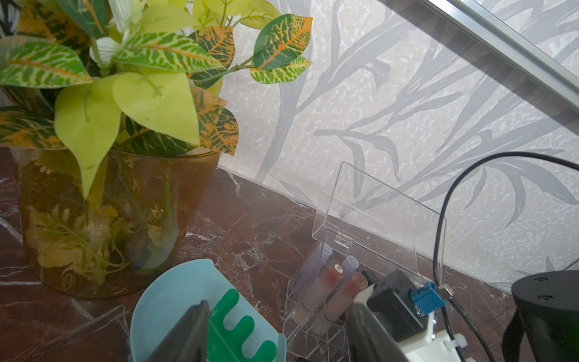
| 3D distance between the surface at (279, 142) and the surface at (54, 57) | 0.414 metres |
| camera range gap the surface at (209, 195) over the surface at (54, 57) | 0.311 metres |
| far object the surface at (409, 355) vs the surface at (50, 59) | the surface at (409, 355) |
